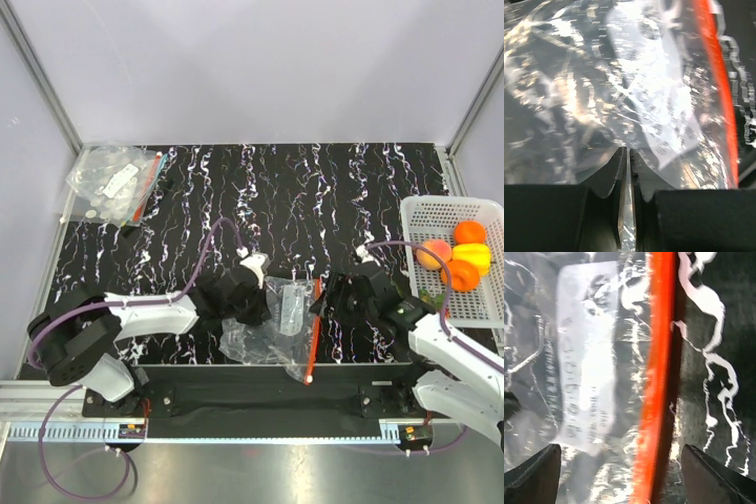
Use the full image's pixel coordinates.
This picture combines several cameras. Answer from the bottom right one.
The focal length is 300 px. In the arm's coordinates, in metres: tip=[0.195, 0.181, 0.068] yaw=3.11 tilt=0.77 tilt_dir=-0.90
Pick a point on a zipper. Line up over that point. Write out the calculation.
Zipper: at (655, 403)
Going straight down, the gripper lands at: (668, 419)
Offset right in the picture: about -0.005 m
Offset up in the picture: about 0.013 m
Picture right, in the arm's axes = (cos(yaw), sin(yaw)) = (cos(3.11), sin(3.11)) = (-1.000, 0.032)
Picture up, in the arm's axes = (-sin(yaw), cos(yaw)) = (-0.032, -1.000)
Move = offset right * picture right + offset up * picture up = -0.005 * (-1.000, 0.032) + 0.013 * (-0.032, -1.000) = (0.005, -0.013) m
Target = tip + move = (0.195, 0.181) + (0.005, -0.013) = (0.200, 0.168) m
Length of the move = sqrt(0.005^2 + (-0.013)^2) = 0.014 m
Lined up already (within 0.02 m)? 0.014 < 0.02, so yes
